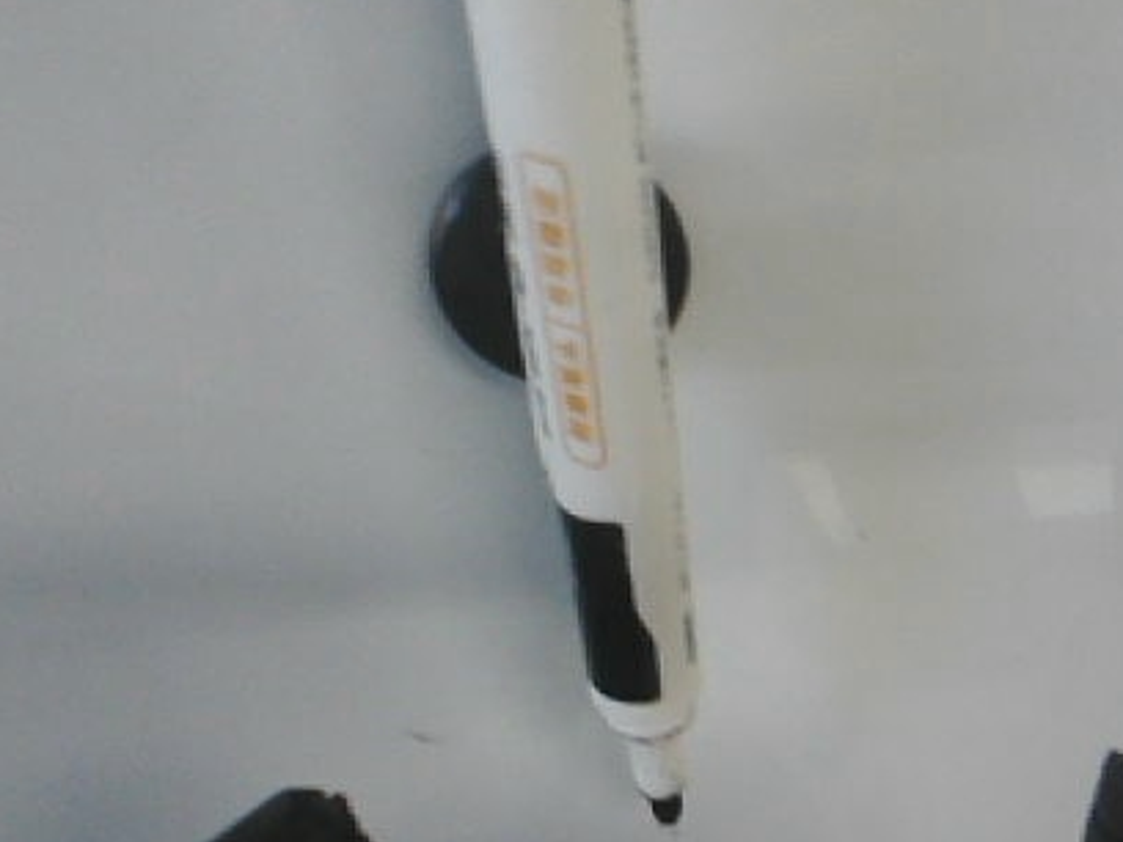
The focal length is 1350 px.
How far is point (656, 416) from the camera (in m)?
0.147
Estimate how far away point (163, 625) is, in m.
0.189
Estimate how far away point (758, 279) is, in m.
0.164
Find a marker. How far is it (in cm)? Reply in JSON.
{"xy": [560, 75], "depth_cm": 12.2}
